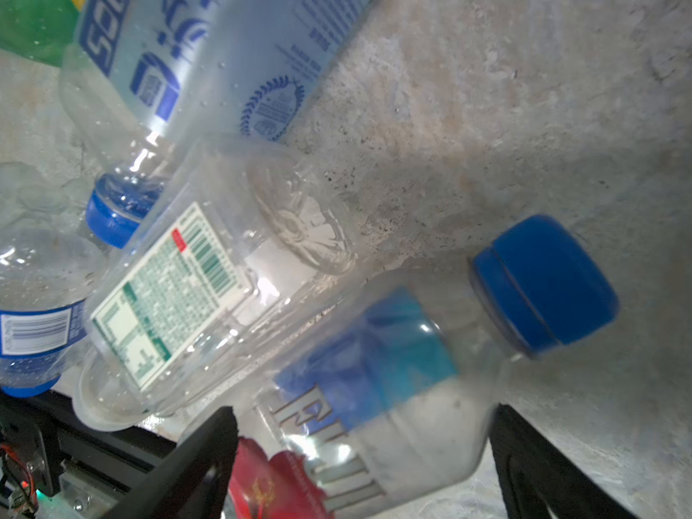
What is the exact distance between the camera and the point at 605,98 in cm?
8.6

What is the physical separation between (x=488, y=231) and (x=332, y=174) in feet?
0.22

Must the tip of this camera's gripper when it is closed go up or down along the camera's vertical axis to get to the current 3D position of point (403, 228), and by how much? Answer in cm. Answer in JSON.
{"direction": "up", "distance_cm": 6.1}

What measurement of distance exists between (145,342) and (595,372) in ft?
0.51

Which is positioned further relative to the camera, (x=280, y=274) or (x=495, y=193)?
(x=495, y=193)

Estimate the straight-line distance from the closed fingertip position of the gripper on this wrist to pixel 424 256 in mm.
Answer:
62

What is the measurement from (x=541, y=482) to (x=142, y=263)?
0.390 feet

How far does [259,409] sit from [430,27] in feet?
0.44

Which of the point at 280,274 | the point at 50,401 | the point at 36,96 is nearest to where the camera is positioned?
the point at 280,274

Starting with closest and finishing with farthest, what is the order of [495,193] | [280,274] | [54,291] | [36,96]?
[280,274]
[495,193]
[54,291]
[36,96]

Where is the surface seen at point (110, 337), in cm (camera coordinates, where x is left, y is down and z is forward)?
(8.1, 2.5, 10.7)

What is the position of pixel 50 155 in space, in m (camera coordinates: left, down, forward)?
(0.197, -0.066, 0.208)

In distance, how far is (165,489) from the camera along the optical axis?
0.218ft

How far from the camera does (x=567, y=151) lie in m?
0.09

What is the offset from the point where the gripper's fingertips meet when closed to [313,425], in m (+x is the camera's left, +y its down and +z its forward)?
(0.014, -0.005, -0.010)

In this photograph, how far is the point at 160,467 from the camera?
72 mm

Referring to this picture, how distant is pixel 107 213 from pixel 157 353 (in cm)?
6.4

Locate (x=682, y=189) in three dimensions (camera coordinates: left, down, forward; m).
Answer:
(-0.102, -0.020, 0.082)

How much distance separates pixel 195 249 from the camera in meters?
0.08

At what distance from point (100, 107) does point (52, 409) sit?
0.954 feet

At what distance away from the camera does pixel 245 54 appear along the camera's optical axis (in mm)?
85

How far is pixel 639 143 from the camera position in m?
0.08

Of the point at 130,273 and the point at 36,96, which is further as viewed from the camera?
the point at 36,96

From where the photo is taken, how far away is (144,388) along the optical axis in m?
0.11

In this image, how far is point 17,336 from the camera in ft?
0.52

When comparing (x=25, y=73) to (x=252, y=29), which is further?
(x=25, y=73)

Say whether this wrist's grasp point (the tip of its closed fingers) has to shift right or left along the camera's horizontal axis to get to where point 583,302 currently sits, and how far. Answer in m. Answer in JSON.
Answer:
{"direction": "right", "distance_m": 0.049}
